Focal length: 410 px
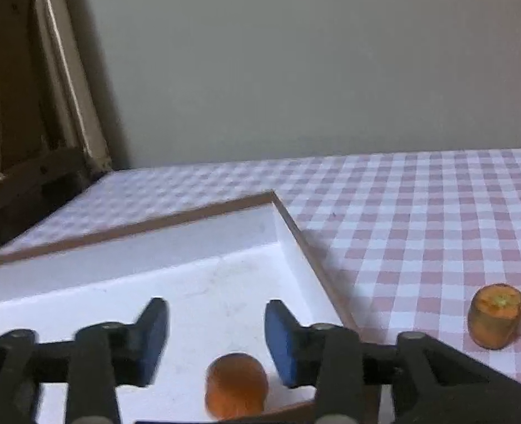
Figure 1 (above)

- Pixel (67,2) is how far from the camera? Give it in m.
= 0.624
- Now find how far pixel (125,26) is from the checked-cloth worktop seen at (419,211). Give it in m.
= 0.534
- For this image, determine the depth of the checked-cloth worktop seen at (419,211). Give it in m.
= 0.341
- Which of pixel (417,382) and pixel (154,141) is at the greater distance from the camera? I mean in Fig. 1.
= pixel (154,141)
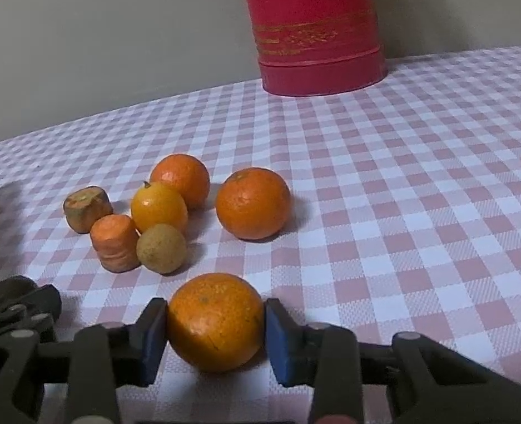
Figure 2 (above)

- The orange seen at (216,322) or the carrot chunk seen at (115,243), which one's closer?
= orange
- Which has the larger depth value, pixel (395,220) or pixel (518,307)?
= pixel (395,220)
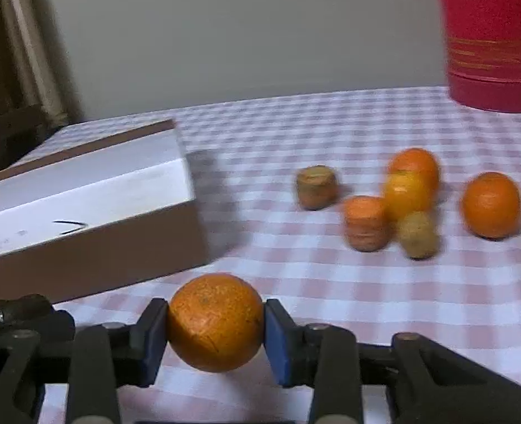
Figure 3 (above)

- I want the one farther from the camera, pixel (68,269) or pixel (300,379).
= pixel (68,269)
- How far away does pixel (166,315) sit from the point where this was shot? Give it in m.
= 0.130
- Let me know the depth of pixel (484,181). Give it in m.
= 0.219
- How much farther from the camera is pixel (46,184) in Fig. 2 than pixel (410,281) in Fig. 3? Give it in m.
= 0.154
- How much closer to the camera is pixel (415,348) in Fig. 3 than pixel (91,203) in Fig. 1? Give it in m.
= 0.459
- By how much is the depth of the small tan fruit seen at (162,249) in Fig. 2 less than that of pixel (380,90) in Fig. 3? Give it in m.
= 0.333
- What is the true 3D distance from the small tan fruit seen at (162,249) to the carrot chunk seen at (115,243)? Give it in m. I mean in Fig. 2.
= 0.032
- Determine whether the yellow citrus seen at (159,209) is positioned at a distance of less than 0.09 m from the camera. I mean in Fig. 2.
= no
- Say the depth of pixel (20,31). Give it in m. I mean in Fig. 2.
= 0.521
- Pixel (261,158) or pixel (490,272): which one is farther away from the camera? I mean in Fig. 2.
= pixel (261,158)
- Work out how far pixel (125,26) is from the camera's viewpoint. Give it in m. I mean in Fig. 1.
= 0.603
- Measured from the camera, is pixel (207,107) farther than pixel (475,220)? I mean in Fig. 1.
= yes
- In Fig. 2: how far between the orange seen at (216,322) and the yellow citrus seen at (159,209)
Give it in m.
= 0.112
